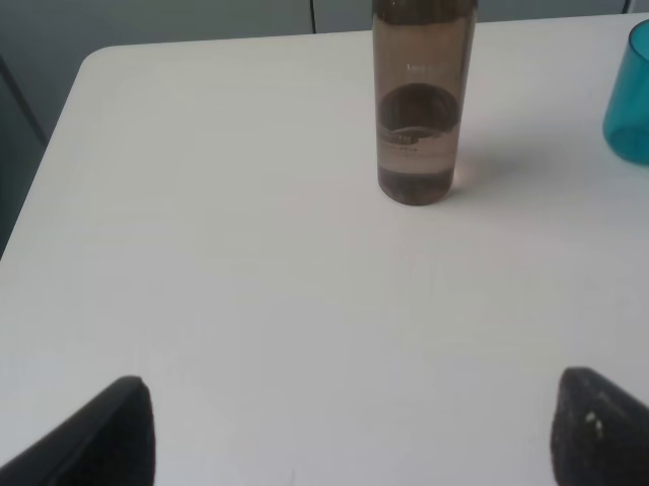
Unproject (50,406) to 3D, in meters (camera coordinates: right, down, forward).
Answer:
(-0.172, 0.106, 0.394)

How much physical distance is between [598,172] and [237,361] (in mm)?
324

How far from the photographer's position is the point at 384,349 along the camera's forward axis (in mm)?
408

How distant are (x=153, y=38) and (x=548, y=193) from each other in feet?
1.75

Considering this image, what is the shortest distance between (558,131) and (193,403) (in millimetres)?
375

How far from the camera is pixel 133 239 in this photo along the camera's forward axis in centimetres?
47.9

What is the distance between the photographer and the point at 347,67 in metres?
0.61

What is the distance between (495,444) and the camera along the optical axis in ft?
1.20

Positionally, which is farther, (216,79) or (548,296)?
(216,79)

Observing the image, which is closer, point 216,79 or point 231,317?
point 231,317

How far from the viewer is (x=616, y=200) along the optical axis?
48.1cm

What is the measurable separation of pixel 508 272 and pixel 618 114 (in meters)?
0.17

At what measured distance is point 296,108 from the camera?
0.57 metres

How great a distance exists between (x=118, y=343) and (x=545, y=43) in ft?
1.59

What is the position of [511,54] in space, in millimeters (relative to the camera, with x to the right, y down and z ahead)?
(184, -182, 607)

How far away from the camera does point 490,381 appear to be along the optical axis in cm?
39.0

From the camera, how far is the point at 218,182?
0.52m

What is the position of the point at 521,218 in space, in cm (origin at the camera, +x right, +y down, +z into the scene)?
(15.2, -1.7, 47.5)

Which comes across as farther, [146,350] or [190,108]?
[190,108]

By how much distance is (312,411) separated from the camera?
0.38 m

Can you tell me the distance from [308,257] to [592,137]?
0.27 meters
